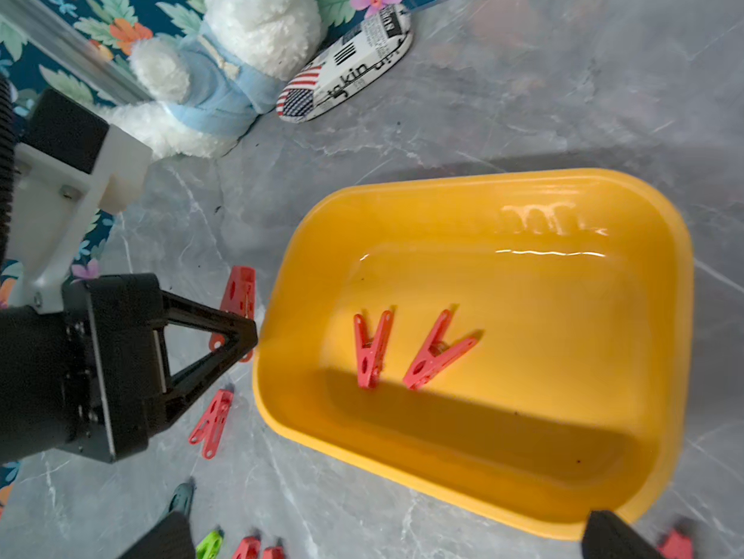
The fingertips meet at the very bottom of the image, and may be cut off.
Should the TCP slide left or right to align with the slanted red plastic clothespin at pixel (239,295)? left
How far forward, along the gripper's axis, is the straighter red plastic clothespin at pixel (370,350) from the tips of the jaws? 7.4in
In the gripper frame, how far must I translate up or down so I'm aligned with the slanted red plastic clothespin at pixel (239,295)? 0.9in down
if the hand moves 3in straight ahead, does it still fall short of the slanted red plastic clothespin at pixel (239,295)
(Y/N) Y
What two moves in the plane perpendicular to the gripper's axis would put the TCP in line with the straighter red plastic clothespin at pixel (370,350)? 0.2in left, 2.8in down
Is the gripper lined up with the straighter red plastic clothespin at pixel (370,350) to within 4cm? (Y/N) N
